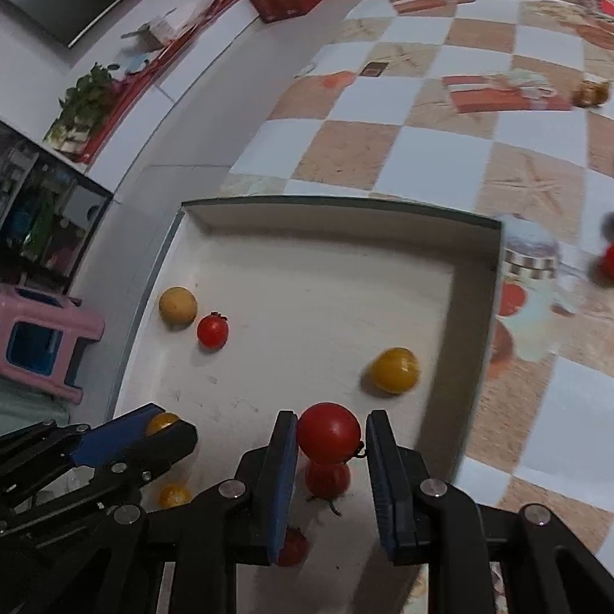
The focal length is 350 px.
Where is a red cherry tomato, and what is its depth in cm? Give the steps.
Pixel: (213, 327)
Opposite edges: (200, 344), (226, 318)
Size in the image = √((226 - 200)² + (344 - 318)²) = 37 px
Real size ≈ 2.3 cm
Depth = focal length · real size / size in the image = 350 · 2.3 / 37 = 21.8 cm
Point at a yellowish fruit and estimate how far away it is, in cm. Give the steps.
Pixel: (394, 371)
Opposite edges: (373, 382), (416, 360)
Size in the image = √((416 - 373)² + (382 - 360)²) = 48 px
Real size ≈ 2.2 cm
Depth = focal length · real size / size in the image = 350 · 2.2 / 48 = 16.0 cm
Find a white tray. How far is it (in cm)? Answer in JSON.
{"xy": [317, 283], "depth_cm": 20.3}
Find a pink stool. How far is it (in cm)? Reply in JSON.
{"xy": [42, 329], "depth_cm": 105.3}
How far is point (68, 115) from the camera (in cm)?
106.0
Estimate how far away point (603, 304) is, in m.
0.14
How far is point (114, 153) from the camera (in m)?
1.22
